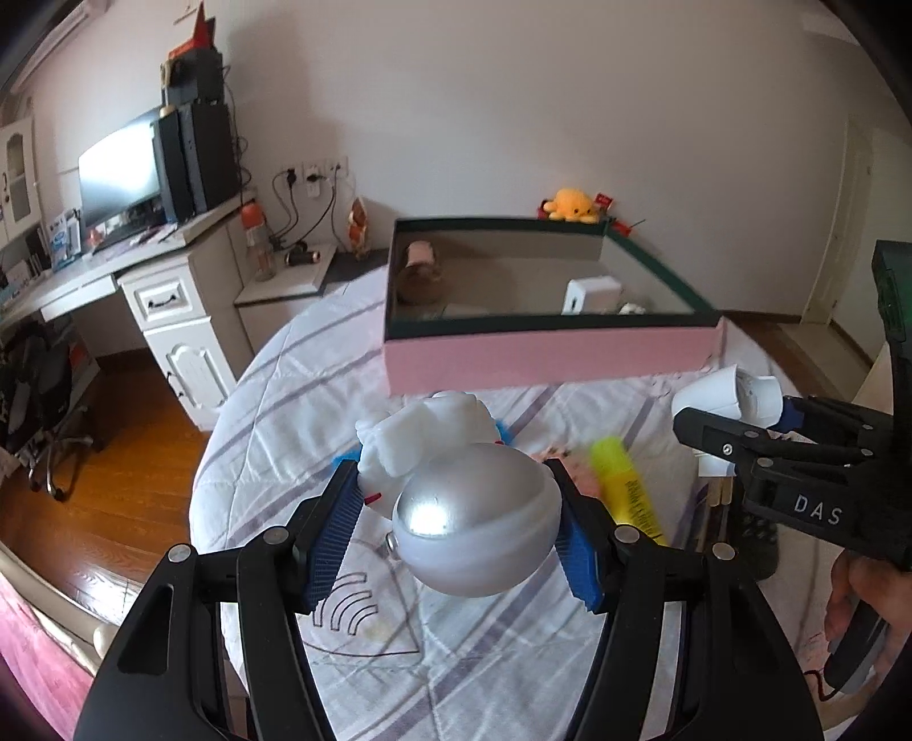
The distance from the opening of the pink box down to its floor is 4.9 cm.
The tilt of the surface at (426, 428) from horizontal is 14 degrees.
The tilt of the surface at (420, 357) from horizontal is 89 degrees.
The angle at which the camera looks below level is 39 degrees.
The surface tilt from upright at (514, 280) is 88 degrees.
